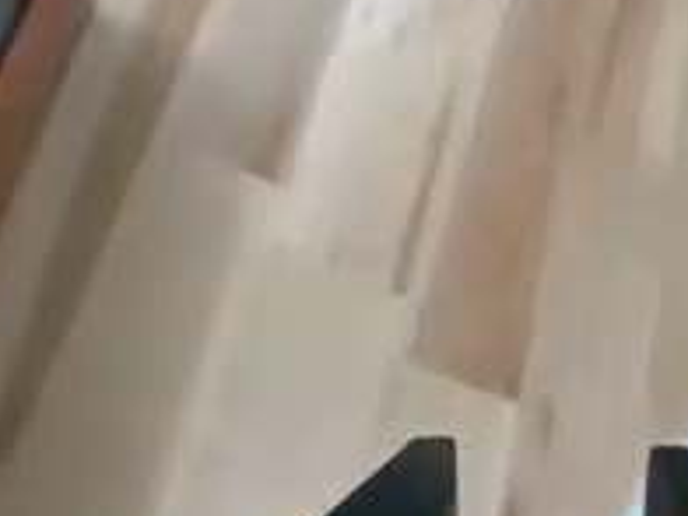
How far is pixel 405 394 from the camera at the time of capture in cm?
34.1

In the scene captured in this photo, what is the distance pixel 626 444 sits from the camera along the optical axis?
355 millimetres

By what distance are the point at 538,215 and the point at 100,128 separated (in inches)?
5.77

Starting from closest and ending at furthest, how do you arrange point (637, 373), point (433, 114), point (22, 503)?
point (22, 503), point (637, 373), point (433, 114)

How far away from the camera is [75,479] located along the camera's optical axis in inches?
11.89

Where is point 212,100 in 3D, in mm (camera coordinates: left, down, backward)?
(41, -50, -373)

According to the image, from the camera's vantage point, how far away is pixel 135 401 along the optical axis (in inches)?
12.48

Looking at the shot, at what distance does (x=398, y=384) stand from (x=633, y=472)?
0.081 m

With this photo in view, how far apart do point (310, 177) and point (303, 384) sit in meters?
0.072

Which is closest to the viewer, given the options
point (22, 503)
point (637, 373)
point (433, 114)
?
point (22, 503)

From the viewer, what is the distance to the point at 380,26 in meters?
0.410

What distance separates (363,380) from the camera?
1.115ft

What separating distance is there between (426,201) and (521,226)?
34 millimetres

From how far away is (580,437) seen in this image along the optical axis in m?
0.352

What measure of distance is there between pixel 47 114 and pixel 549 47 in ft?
0.616

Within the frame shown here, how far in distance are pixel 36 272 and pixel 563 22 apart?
0.740 ft

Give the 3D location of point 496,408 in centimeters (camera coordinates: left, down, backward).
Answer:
(-4.8, 4.7, -34.8)

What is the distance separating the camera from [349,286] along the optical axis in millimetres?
354

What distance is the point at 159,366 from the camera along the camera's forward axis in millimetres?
324

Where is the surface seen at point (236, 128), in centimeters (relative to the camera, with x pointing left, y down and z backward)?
(3.3, -4.1, -37.1)

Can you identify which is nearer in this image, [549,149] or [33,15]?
[33,15]

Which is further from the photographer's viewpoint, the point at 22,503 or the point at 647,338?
the point at 647,338
